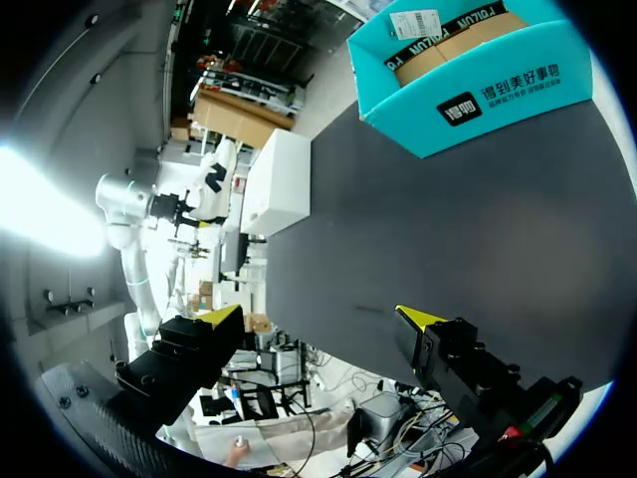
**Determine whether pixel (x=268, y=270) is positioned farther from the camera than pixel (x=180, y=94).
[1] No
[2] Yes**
1

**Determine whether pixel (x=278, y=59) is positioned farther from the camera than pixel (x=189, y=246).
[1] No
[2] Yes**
2

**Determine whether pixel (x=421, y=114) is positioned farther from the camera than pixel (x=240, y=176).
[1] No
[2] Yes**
1

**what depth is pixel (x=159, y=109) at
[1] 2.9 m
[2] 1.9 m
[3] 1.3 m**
1

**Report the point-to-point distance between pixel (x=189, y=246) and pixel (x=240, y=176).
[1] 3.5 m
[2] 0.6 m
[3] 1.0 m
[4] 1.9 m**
1

